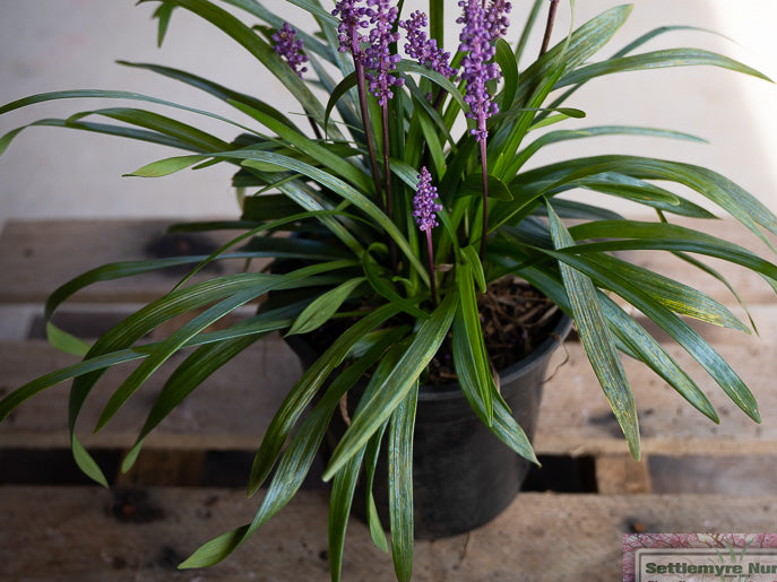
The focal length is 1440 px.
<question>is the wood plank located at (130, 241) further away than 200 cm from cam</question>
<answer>No.</answer>
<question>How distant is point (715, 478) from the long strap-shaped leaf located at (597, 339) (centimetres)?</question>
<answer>Just about 43.8 cm.</answer>
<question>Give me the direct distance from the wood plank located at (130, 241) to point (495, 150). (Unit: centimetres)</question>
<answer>Somewhere around 39.2 cm.</answer>
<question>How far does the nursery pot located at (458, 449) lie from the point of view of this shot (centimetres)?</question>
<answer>Roughly 99.6 cm.</answer>
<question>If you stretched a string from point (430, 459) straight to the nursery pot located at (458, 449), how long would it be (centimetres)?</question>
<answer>2.1 cm or so.</answer>
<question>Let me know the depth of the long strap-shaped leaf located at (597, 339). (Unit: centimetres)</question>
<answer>That's 88.9 cm.</answer>
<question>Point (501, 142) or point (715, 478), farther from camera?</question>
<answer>Point (715, 478) is farther.</answer>
